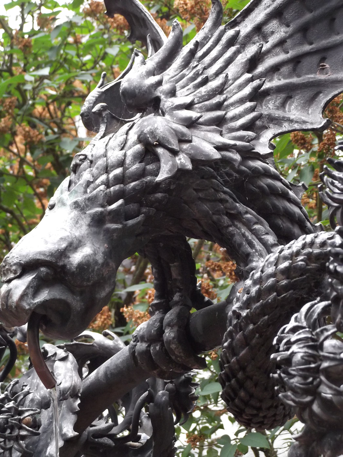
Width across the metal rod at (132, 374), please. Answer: approximately 0.06 meters
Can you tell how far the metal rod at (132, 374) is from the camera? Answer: approximately 1.52 meters
